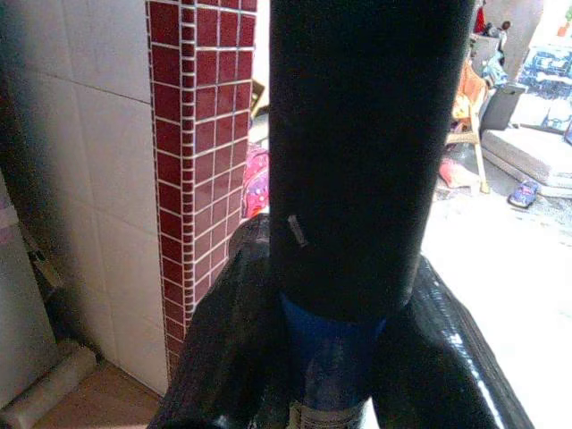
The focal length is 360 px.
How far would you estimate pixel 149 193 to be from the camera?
0.577 m

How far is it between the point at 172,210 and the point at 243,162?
0.159 meters

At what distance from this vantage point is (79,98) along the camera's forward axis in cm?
57.6

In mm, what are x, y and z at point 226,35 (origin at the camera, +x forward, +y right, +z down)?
(490, -79, -234)

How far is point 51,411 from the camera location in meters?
0.842

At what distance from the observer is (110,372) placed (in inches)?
36.45

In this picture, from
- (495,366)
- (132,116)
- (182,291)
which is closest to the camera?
(495,366)

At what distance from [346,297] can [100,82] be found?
591 millimetres

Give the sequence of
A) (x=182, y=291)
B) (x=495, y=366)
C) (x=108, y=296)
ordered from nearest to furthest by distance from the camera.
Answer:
(x=495, y=366)
(x=182, y=291)
(x=108, y=296)

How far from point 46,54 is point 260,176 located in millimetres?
469

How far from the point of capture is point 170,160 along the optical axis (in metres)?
0.520

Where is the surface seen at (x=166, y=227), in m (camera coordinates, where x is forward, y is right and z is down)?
(0.584, -0.190, 0.030)

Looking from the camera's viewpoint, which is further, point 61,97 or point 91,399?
point 91,399

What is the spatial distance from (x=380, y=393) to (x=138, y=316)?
0.803 metres

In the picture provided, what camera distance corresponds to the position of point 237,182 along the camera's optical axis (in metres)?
0.655

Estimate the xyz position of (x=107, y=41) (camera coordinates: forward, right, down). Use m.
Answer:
(0.494, -0.241, -0.227)

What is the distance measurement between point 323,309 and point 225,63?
509mm

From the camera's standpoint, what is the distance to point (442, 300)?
63 millimetres

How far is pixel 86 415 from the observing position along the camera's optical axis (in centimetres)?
84.2

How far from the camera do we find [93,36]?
0.505 m

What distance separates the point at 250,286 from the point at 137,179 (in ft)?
1.868

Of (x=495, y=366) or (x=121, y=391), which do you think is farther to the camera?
(x=121, y=391)

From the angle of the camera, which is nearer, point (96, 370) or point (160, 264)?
point (160, 264)
